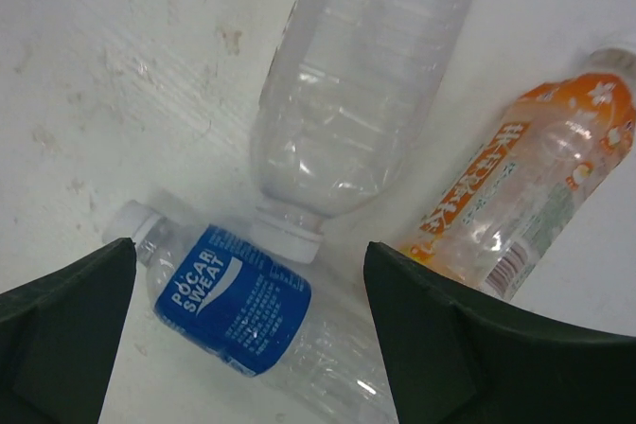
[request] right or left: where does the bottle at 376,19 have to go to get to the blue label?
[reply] left
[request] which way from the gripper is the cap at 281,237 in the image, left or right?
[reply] right
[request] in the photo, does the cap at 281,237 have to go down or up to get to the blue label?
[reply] down
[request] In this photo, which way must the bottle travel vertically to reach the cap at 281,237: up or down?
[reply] down
